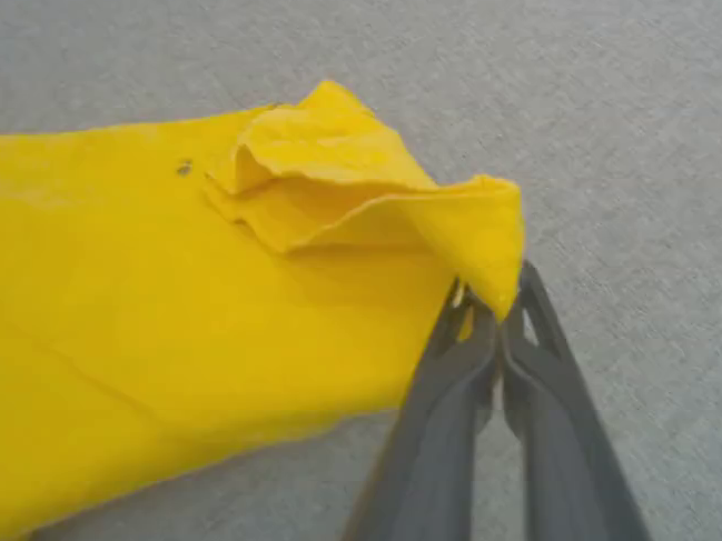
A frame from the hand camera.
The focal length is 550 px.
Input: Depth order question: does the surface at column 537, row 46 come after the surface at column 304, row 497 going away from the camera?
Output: Yes.
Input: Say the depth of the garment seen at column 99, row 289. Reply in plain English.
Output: Seen from the camera, the garment seen at column 99, row 289 lies at a depth of 18.2 centimeters.
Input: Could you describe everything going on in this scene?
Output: A gripper with two dark grey fingers is pinching the corner of a bright yellow piece of fabric. The cloth lies mostly flat on a plain grey surface, with folds bunched up near the gripped corner. There is a small dark spot on the fabric near its upper edge.
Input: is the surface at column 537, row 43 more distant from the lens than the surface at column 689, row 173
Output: Yes.
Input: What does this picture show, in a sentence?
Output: It shows dark gripper fingers holding the corner of a yellow cloth laid out on a grey surface.
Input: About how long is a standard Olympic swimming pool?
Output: 50 metres
